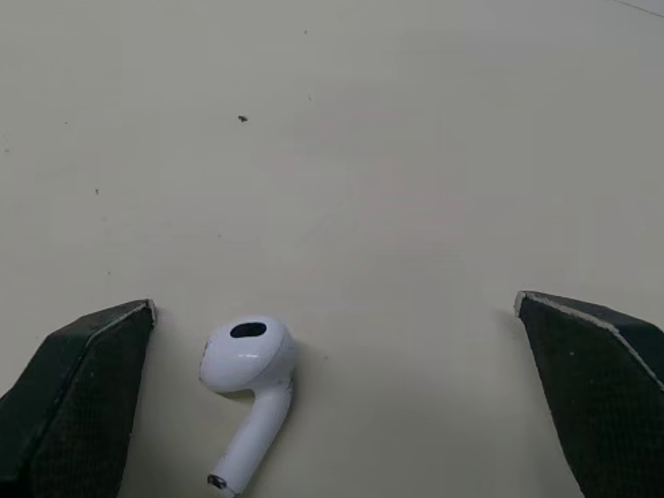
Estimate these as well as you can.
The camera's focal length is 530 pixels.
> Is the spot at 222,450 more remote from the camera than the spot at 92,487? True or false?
true
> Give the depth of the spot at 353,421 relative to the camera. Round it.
roughly 9 centimetres
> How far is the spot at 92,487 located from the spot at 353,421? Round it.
roughly 5 centimetres
